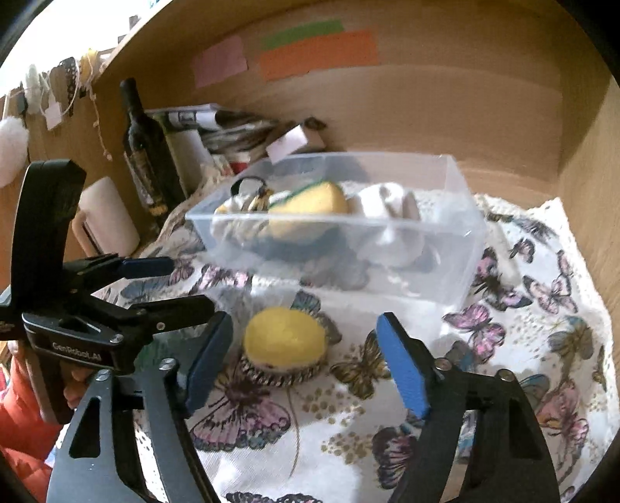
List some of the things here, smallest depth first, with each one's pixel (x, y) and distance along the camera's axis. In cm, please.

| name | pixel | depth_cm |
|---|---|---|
| clear plastic bin | [431, 261] | 14.7 |
| yellow sponge | [324, 197] | 16.8 |
| dark glass bottle | [149, 159] | 29.0 |

